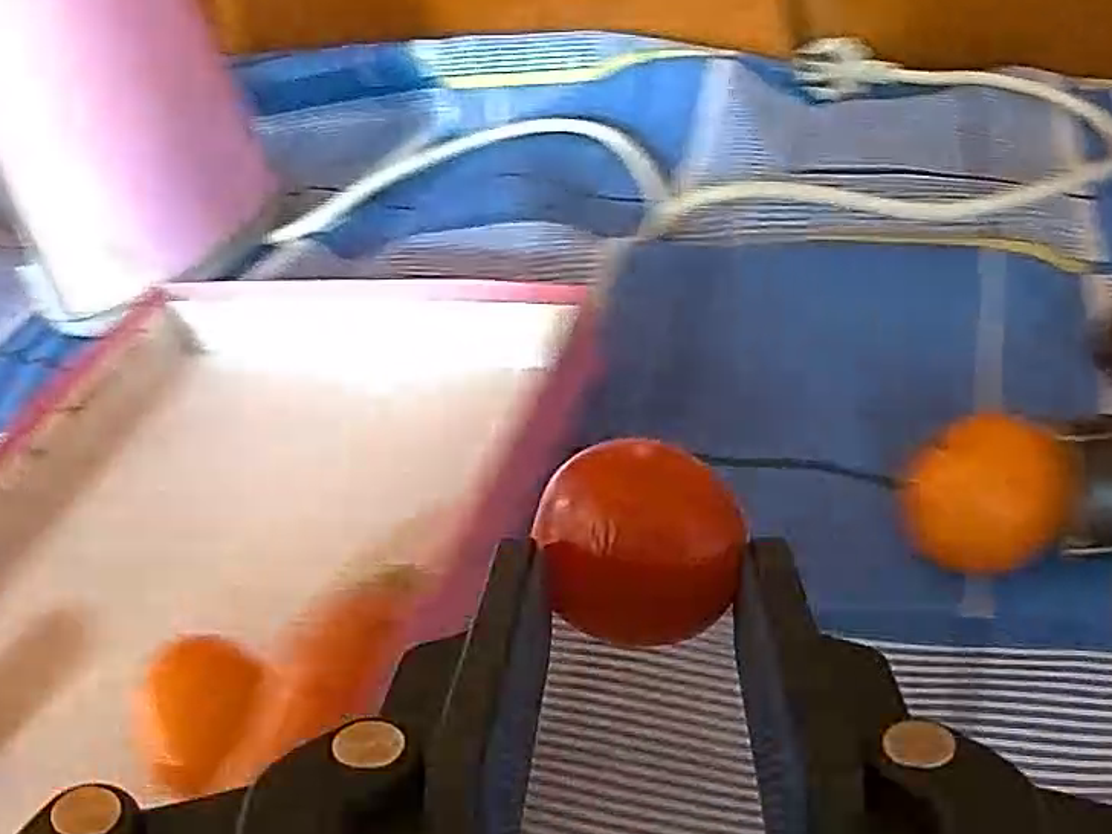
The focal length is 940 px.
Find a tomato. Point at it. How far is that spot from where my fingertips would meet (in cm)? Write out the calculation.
Where the fingertips would meet: pixel (645, 570), depth ≈ 12.9 cm
Tomato: pixel (639, 532), depth ≈ 11.5 cm
Ahead = object depth - fingertip depth = 11.5 - 12.9 = -1.4 cm
Right of the fingertips ≈ -0.1 cm
Down from the fingertips ≈ -0.9 cm
Distance = √(ahead² + right² + down²) = √((-1.4)² + (-0.1)² + (-0.9)²) = 1.7 cm
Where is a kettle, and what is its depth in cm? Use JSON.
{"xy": [61, 29], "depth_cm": 32.7}
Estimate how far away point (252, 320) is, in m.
0.332
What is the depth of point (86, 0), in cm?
33.0
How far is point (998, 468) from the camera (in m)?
0.197
